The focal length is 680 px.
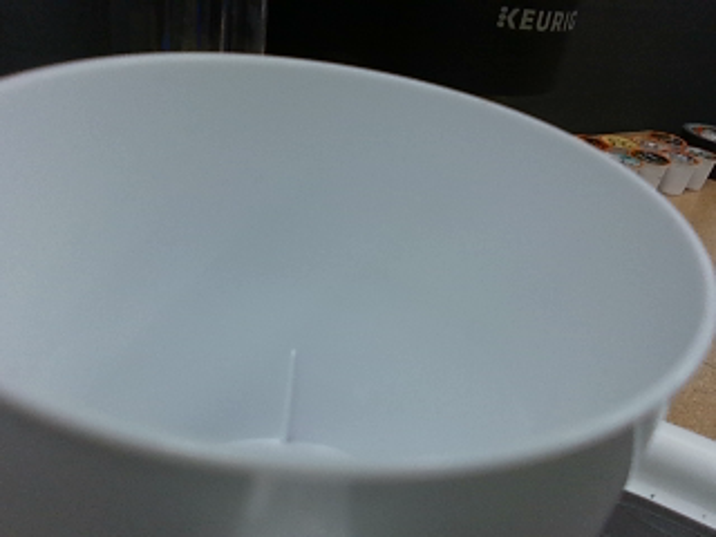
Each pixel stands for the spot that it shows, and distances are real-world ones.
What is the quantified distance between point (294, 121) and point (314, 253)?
0.022 metres

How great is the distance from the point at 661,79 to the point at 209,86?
105.8 cm

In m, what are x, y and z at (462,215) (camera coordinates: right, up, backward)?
(0.014, 0.008, -0.101)

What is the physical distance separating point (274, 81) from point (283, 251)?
0.089ft

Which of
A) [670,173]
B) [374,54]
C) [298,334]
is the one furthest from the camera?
[670,173]

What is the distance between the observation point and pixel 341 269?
4.37 inches

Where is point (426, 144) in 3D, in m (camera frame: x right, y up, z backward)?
(0.008, 0.018, -0.099)

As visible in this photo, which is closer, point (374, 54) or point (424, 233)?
point (424, 233)

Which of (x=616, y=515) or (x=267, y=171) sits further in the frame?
(x=616, y=515)

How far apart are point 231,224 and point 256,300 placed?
1.5cm

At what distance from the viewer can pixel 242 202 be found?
0.102 meters

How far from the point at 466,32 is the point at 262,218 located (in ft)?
0.882

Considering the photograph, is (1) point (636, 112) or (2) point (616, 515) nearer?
(2) point (616, 515)

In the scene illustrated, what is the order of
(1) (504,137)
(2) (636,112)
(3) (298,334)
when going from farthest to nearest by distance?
(2) (636,112), (3) (298,334), (1) (504,137)

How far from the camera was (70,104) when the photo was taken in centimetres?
7.8

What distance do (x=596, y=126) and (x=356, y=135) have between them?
985 millimetres

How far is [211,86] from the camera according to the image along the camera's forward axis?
9.0 cm

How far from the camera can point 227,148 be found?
96 millimetres

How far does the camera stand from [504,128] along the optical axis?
0.302 ft

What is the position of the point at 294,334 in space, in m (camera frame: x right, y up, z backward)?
(-0.013, -0.011, -0.116)

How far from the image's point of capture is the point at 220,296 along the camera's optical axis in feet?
0.356

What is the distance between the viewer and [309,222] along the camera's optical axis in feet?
0.349

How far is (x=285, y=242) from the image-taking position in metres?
0.107
